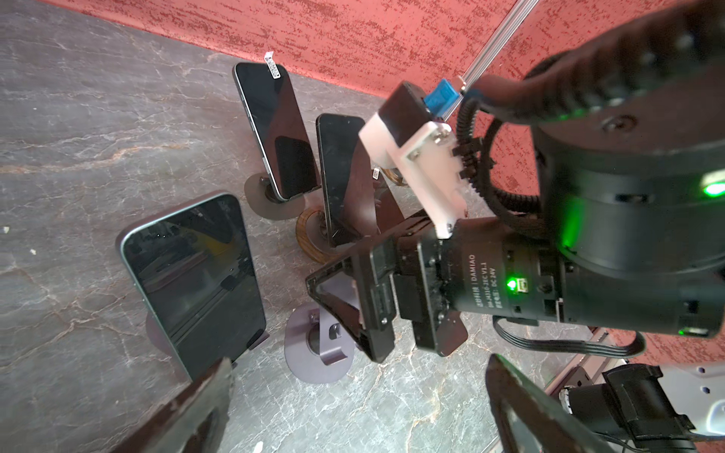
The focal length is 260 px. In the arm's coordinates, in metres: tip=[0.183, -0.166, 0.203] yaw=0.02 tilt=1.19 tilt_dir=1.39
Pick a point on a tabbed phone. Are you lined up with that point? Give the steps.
Tabbed phone: at (275, 129)
Going straight down, the gripper lands at: (261, 416)
Gap right in the picture ≈ -0.058 m, after correcting for the viewing angle (in raw pixels, the point is right of the landing spot)
Gap up in the picture ≈ 0.251 m
Picture right, in the arm's axes = (cos(yaw), sin(yaw)) = (cos(0.02), sin(0.02)) = (1.000, 0.020)
Picture up, in the arm's axes = (-sin(yaw), cos(yaw)) = (-0.020, 1.000)
Move = gap right × picture right + gap up × picture up = -0.058 × (1.000, 0.020) + 0.251 × (-0.020, 1.000) = (-0.063, 0.250) m
Target = tip + move = (0.183, -0.166) + (-0.063, 0.250) = (0.120, 0.084) m
Length of the move = √((-0.063)² + 0.250²) = 0.258 m
Lined up (within 0.02 m)? 0.258 ≥ 0.02, so no
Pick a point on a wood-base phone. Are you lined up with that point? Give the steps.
Wood-base phone: at (344, 176)
Going straight down, the gripper lands at: (261, 416)
Gap right in the picture ≈ 0.031 m
Gap up in the picture ≈ 0.218 m
Picture right, in the arm's axes = (cos(yaw), sin(yaw)) = (cos(0.02), sin(0.02)) = (1.000, 0.020)
Picture up, in the arm's axes = (-sin(yaw), cos(yaw)) = (-0.020, 1.000)
Move = gap right × picture right + gap up × picture up = 0.031 × (1.000, 0.020) + 0.218 × (-0.020, 1.000) = (0.027, 0.219) m
Target = tip + move = (0.183, -0.166) + (0.027, 0.219) = (0.210, 0.053) m
Length of the move = √(0.027² + 0.219²) = 0.221 m
Lined up (within 0.02 m)? 0.221 ≥ 0.02, so no
